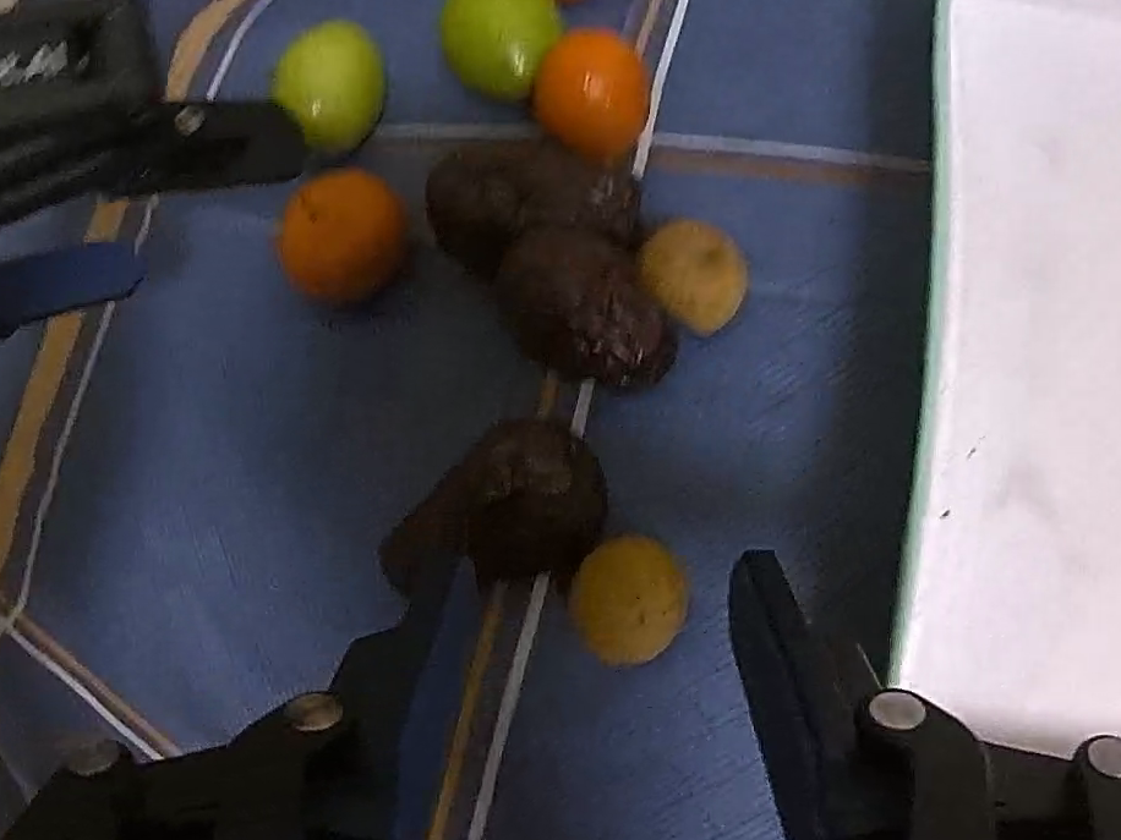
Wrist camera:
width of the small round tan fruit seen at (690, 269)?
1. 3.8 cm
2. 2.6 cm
2
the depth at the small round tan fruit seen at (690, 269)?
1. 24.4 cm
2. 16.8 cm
2
